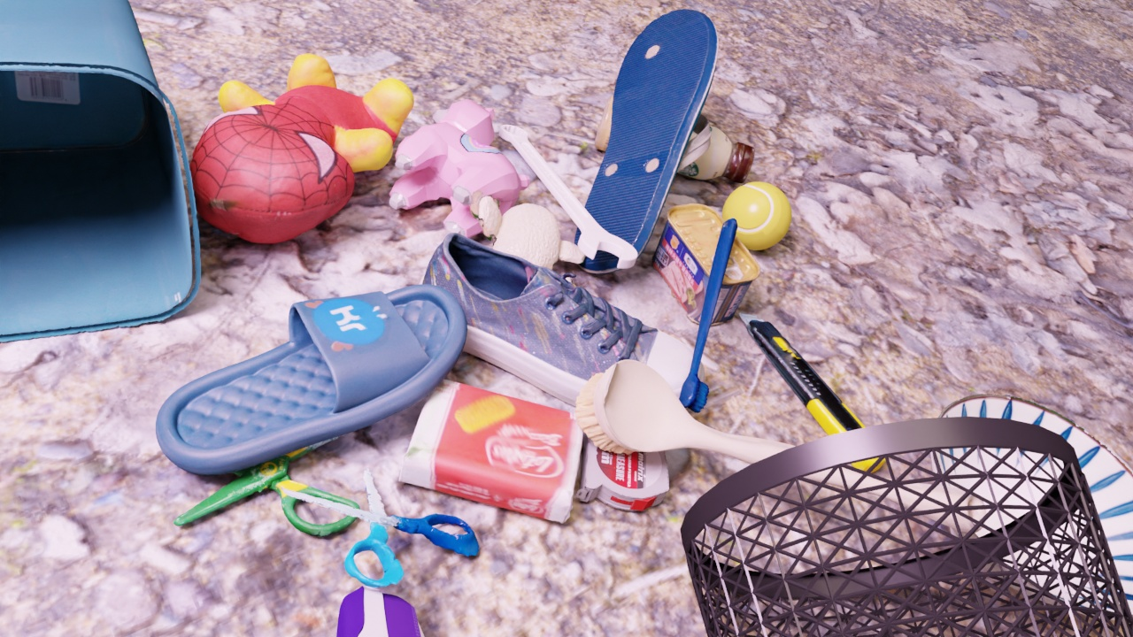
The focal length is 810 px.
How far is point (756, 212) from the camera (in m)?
0.75
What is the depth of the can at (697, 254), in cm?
71.6
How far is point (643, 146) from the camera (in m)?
0.72
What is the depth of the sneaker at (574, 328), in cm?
61.4
